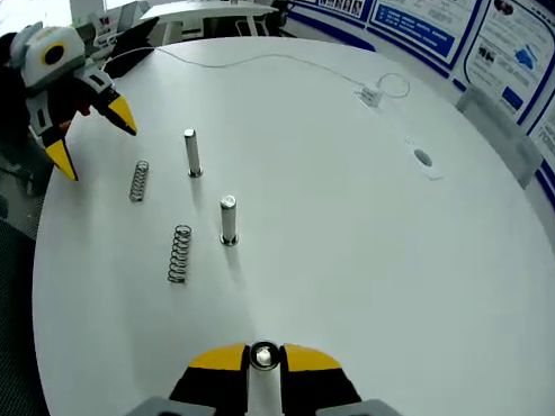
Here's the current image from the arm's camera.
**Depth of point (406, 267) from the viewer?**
around 22.8 centimeters

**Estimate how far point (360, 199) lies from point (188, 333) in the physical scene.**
around 23.1 centimeters

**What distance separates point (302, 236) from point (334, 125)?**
around 22.0 centimeters

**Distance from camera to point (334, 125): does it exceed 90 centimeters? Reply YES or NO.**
NO

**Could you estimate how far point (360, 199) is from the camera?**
around 27.2 centimeters

